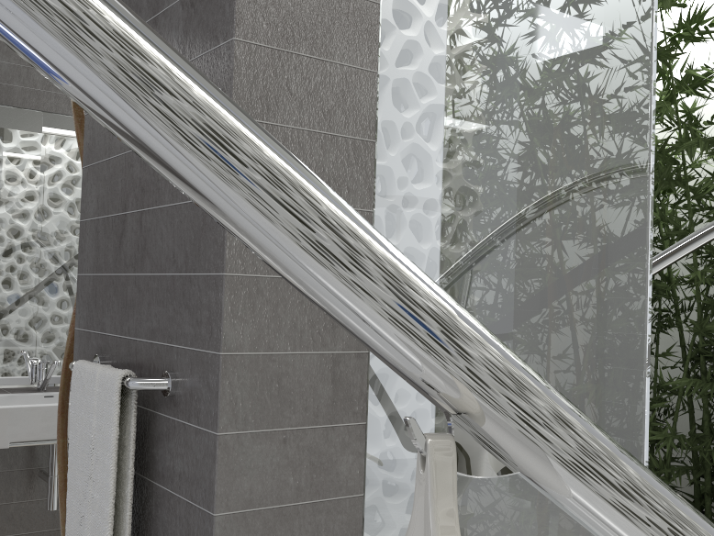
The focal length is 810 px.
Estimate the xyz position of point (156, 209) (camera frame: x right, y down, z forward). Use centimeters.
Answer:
(-40, -12, 161)

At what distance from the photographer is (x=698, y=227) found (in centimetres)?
514

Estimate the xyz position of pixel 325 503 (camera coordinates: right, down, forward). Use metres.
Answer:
(-0.06, 0.43, 1.48)

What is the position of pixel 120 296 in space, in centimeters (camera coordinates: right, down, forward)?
(-51, 6, 175)

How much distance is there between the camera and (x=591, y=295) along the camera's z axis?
1926mm

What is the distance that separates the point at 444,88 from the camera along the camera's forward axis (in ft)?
5.44

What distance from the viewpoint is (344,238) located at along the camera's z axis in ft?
1.53

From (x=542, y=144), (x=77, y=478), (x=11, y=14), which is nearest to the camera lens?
(x=11, y=14)

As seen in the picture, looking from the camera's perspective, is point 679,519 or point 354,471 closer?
point 679,519

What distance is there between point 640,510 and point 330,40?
114cm

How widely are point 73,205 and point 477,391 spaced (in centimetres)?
339

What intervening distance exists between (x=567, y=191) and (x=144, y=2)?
1.03m

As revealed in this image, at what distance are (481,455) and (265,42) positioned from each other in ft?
3.45

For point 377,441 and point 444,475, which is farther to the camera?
point 377,441

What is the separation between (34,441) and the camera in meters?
3.00

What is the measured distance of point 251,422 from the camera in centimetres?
139

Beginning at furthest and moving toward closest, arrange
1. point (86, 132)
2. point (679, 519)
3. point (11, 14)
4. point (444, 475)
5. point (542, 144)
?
point (86, 132)
point (542, 144)
point (679, 519)
point (444, 475)
point (11, 14)

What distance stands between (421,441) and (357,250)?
0.13 metres

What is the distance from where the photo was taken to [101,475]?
1.54m

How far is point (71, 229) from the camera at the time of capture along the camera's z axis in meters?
3.59

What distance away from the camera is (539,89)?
1.83m

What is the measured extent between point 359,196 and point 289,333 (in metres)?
0.29

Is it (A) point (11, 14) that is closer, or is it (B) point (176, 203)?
(A) point (11, 14)
